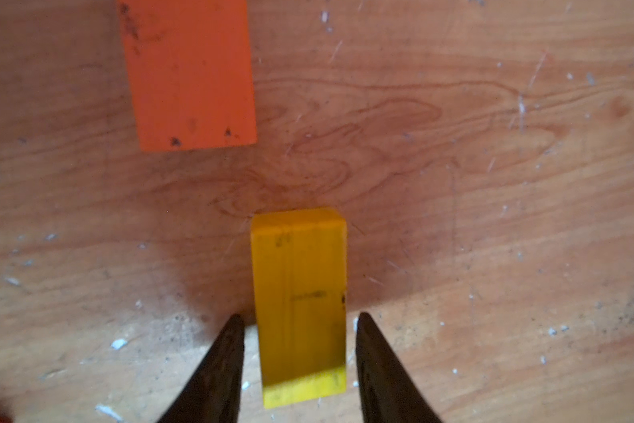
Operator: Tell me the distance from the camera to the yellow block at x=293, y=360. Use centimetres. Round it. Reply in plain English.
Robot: The depth is 8 centimeters.
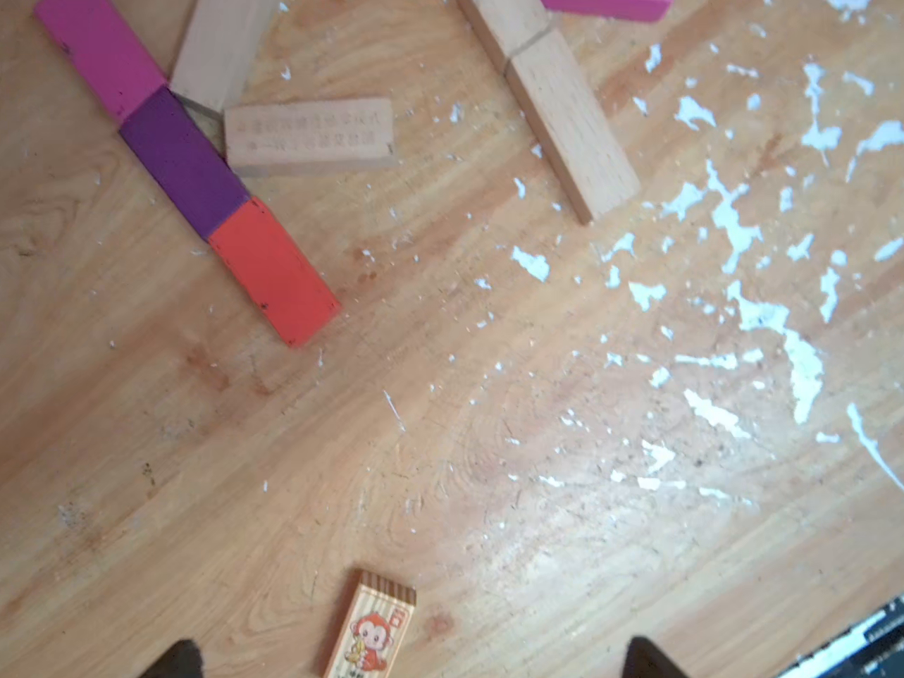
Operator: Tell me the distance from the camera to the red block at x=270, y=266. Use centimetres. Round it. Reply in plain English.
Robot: The depth is 22 centimeters.
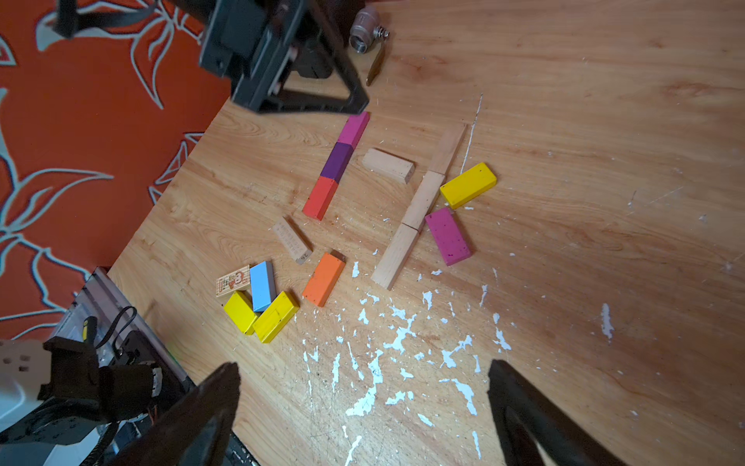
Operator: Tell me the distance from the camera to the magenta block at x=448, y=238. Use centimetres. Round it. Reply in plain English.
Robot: The depth is 30 centimeters.
